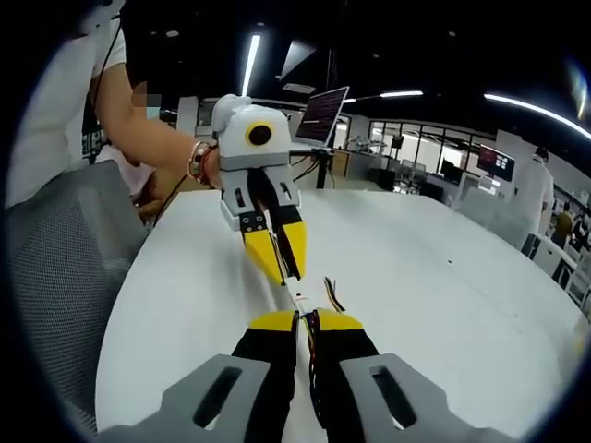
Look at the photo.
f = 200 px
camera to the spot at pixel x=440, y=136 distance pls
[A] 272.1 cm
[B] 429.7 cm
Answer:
[B] 429.7 cm
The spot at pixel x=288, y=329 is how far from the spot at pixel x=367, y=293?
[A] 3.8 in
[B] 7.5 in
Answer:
[B] 7.5 in
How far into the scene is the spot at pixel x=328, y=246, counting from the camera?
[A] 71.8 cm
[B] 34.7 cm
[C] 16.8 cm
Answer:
[B] 34.7 cm
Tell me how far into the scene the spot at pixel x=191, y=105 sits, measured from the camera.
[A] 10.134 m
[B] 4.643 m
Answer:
[B] 4.643 m
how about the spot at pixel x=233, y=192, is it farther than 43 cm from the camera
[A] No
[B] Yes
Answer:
[A] No
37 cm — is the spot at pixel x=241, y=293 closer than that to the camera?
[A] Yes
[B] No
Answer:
[A] Yes
